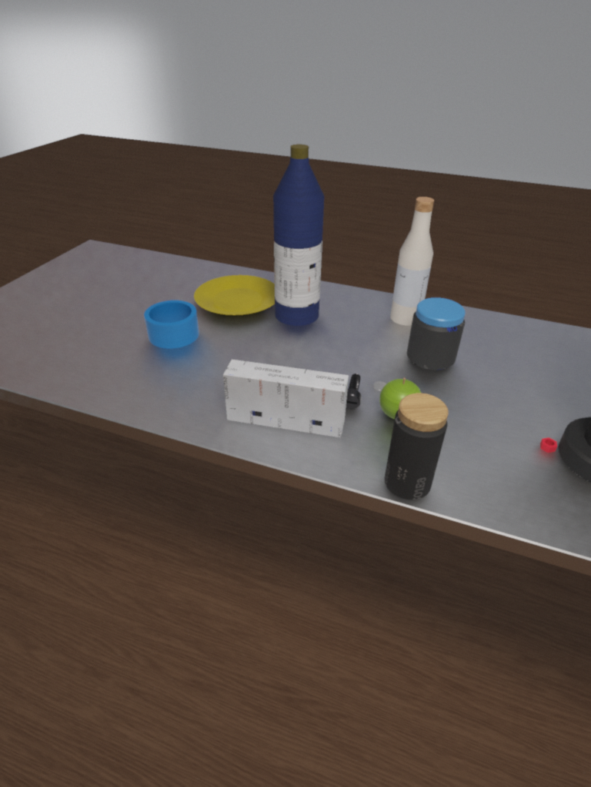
> Next, the distance between the jar located at (415,446) and the box located at (285,397). Give it in centimetres. Answer in JSON.
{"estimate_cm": 20.7}
> Is the jar located at (415,446) or the point at (465,337) the nearer one? Answer in JSON.
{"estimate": "jar located at (415,446)"}
> What's the depth to the point at (439,340) in centimetres? Answer in JSON.
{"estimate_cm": 83.2}
> Kindly provide the distance between the point at (168,323) and the point at (465,337). Give it in centimetres. Answer in JSON.
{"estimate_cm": 54.7}
> I need to know: is the point at (363,699) over 300 cm from the camera? Answer in JSON.
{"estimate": false}
> Which is further into the scene, the box located at (285,397) or the point at (168,323)? Answer in JSON.
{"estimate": "point at (168,323)"}
> From the point at (287,362), how far is the point at (439,340) in centimetres? Answer in JSON.
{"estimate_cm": 25.7}
> depth of the point at (515,590)
Give it in centimetres. Answer in JSON.
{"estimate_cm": 144.0}
